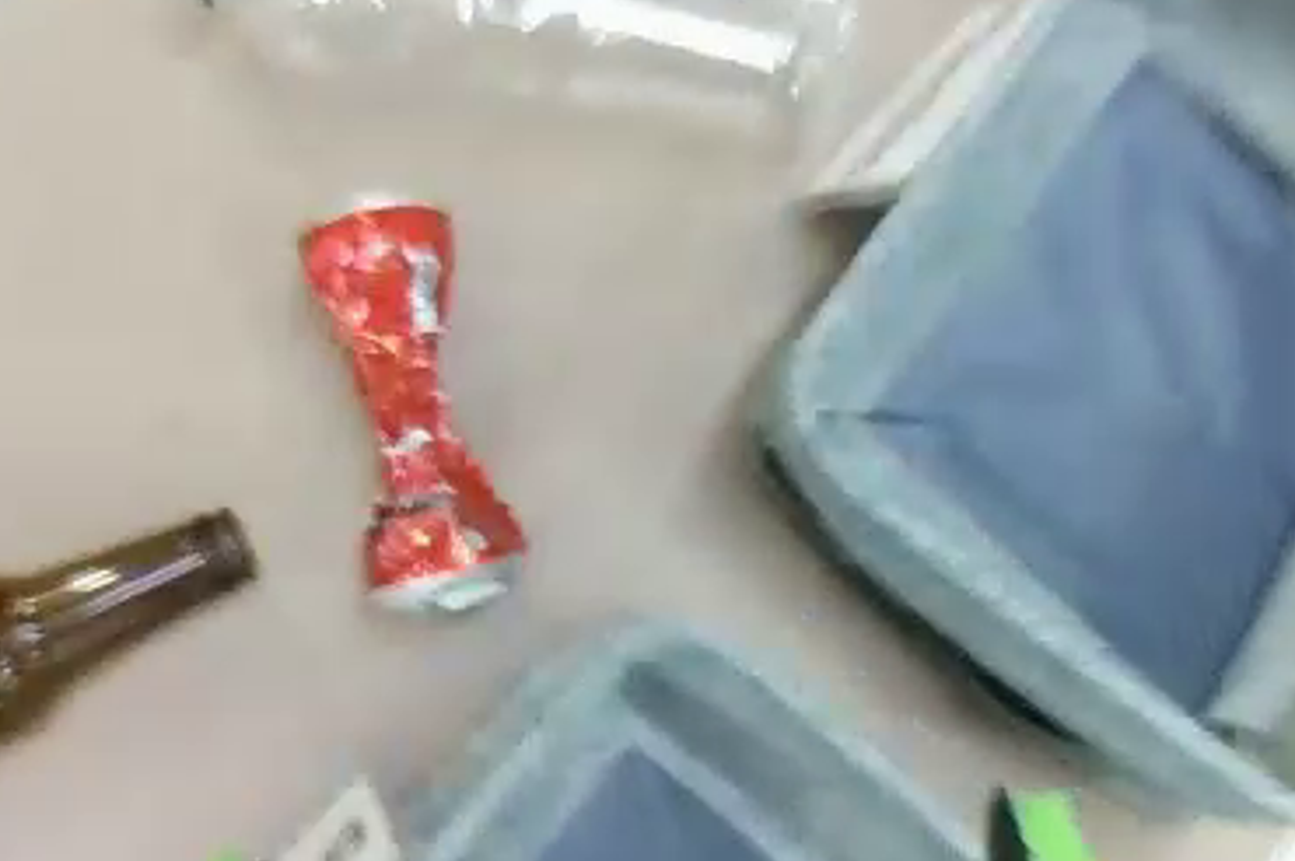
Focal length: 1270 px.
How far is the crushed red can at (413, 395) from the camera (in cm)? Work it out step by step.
Physical size ≈ 12.8 cm
Edges: (374, 202), (457, 610)
Size in the image = sqrt((457 - 374)^2 + (610 - 202)^2) = 416 px
Distance from the camera = focal length * physical size / size in the image = 1270 * 12.8 / 416 = 39.1 cm
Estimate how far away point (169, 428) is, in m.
0.41
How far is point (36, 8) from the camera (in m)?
0.43
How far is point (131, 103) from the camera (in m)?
0.43
